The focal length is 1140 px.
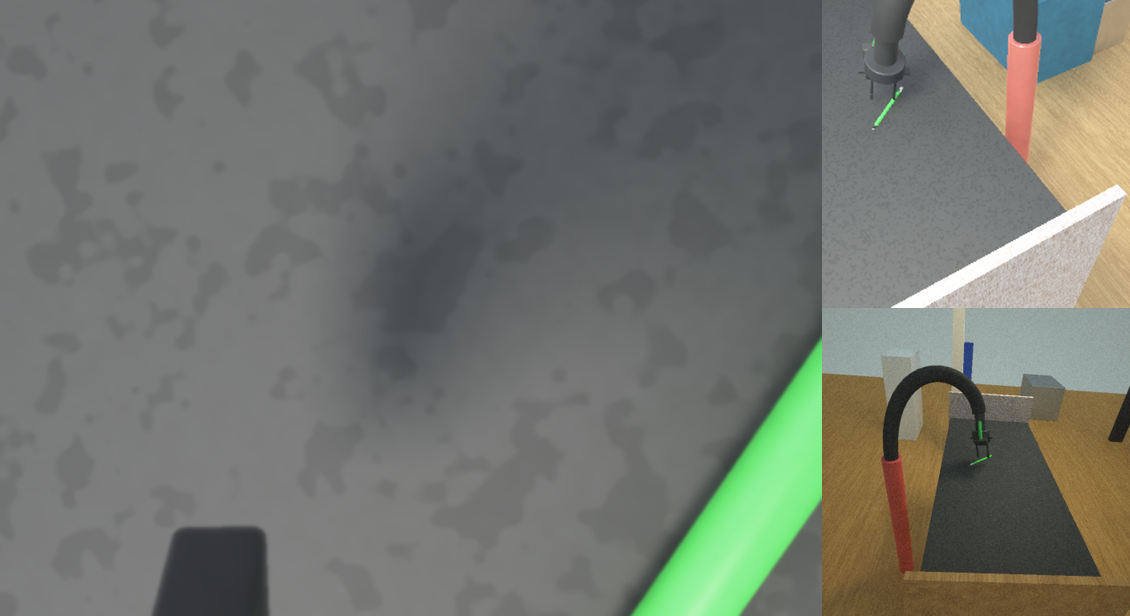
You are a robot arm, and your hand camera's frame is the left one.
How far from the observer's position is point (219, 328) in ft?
0.398

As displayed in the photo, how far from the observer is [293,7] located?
11.6 cm

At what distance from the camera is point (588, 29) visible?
111mm

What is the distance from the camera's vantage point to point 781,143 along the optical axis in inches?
4.31

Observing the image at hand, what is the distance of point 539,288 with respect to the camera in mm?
115

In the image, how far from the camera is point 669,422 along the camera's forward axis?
4.50 inches

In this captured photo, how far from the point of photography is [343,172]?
117mm

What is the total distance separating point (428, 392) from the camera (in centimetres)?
11.8

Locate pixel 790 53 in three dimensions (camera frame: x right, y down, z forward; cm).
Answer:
(3.6, -2.4, 10.9)

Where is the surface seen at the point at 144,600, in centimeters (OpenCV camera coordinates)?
(-3.0, 3.3, 12.6)

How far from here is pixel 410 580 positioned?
0.121 m
